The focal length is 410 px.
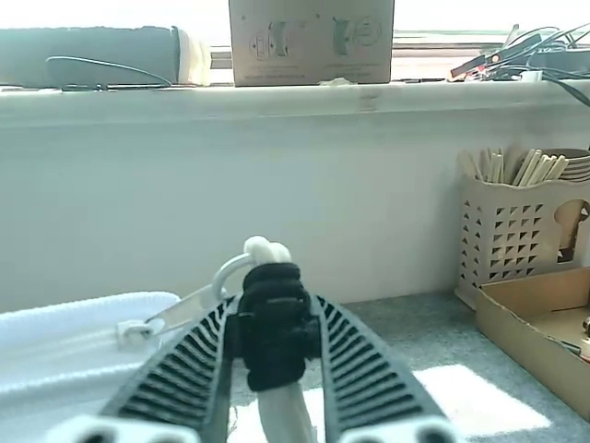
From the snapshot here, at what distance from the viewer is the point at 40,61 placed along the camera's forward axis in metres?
0.382

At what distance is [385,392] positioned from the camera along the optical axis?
0.289 ft

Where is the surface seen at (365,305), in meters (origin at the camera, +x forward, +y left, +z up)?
(0.550, -0.079, -0.110)

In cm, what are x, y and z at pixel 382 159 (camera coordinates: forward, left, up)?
(50.5, -9.3, 7.6)

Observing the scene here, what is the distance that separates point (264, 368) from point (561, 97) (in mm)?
493

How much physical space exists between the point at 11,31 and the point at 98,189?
15.9 cm

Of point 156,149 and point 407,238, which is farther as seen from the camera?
point 407,238

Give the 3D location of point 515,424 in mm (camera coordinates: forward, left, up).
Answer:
(352, -178, -171)

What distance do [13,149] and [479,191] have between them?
1.655ft

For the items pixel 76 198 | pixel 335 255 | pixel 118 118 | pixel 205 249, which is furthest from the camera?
pixel 335 255

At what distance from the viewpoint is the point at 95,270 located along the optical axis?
0.457 meters

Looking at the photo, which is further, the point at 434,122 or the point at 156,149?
the point at 434,122

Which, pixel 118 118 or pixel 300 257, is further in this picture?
pixel 300 257

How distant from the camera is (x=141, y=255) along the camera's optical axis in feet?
1.524

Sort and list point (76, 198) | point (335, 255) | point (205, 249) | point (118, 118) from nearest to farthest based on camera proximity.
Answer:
1. point (118, 118)
2. point (76, 198)
3. point (205, 249)
4. point (335, 255)

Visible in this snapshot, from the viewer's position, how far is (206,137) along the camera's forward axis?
0.446 m

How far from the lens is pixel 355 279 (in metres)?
0.544

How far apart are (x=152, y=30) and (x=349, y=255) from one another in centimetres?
33.0

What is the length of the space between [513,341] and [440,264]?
0.154m

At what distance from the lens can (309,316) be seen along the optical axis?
11.9 cm

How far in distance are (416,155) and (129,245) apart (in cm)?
35.2

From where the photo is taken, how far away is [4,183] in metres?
0.408

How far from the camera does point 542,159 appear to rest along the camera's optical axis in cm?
50.2
